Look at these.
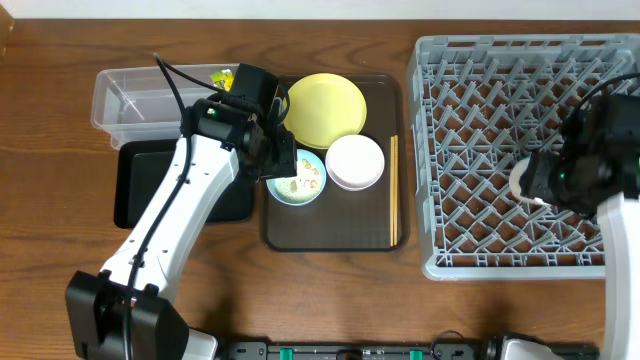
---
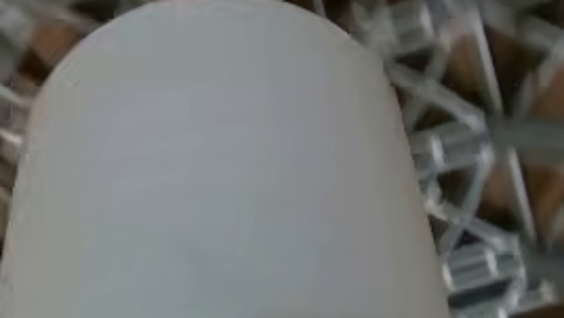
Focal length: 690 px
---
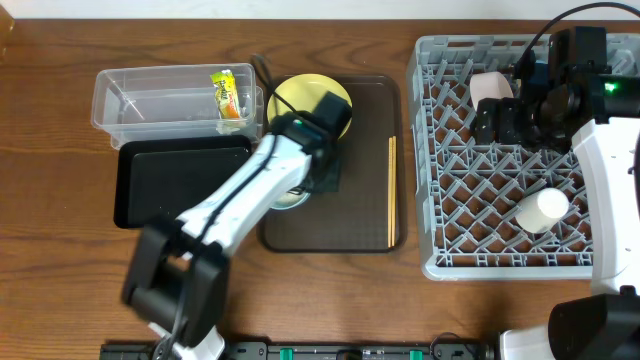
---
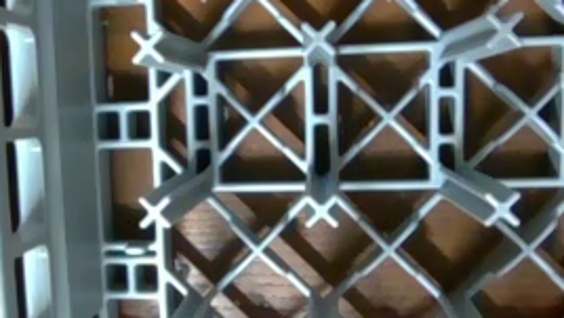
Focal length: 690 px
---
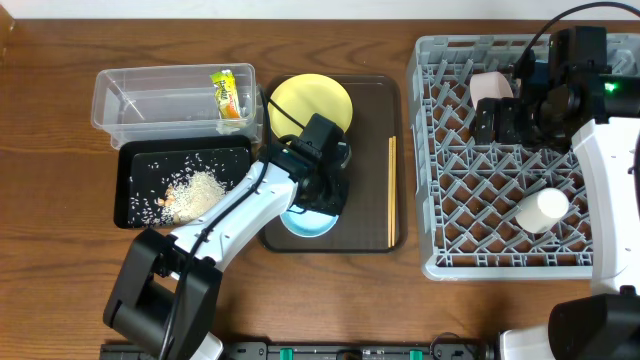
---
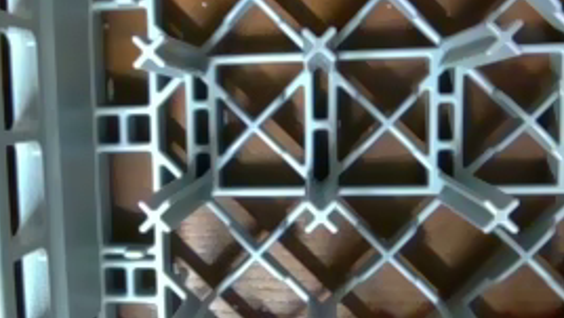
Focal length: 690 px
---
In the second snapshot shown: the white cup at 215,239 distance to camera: 78 mm
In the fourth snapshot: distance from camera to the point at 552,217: 284 mm
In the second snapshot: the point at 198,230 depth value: 79 mm
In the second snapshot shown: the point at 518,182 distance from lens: 283 mm
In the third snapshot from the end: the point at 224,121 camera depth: 293 mm
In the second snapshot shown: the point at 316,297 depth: 77 mm
